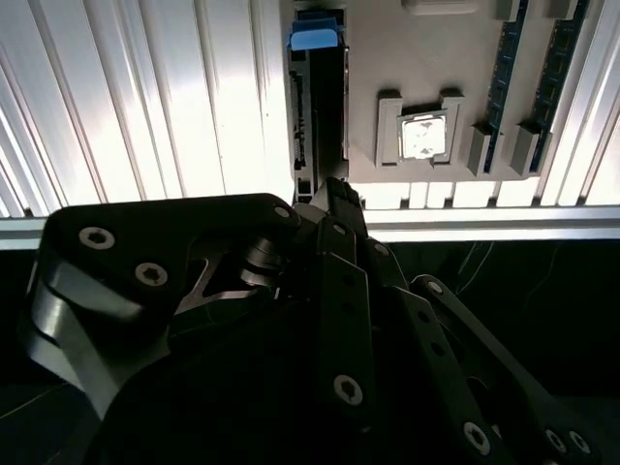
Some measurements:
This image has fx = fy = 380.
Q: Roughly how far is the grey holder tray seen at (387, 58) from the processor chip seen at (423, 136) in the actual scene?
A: It comes to 0.064 m.
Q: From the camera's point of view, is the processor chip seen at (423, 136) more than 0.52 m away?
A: no
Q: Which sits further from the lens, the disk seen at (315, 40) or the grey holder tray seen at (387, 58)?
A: The grey holder tray, by depth.
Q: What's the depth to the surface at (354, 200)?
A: Somewhere near 0.152 m.
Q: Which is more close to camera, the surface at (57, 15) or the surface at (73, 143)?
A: I'd say the surface at (57, 15).
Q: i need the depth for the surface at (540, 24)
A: Somewhere near 0.266 m.
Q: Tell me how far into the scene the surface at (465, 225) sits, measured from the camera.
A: Around 0.363 m.
